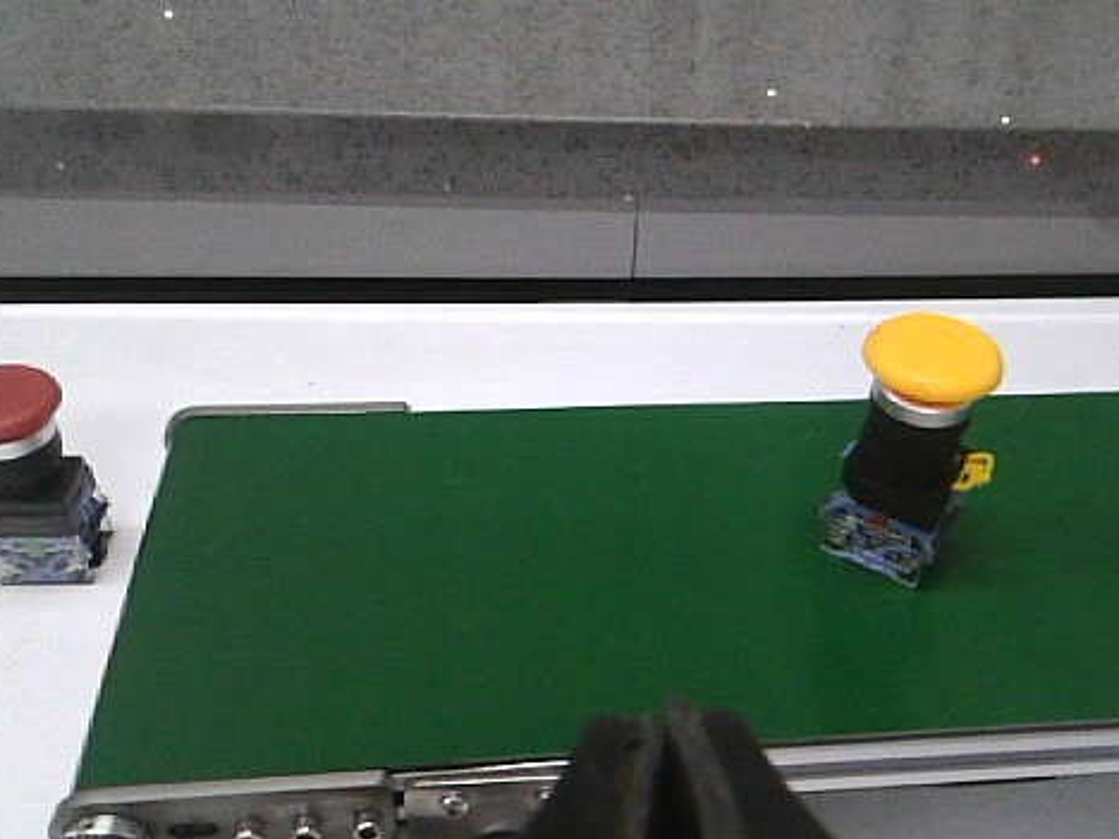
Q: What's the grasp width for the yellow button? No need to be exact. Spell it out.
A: four centimetres
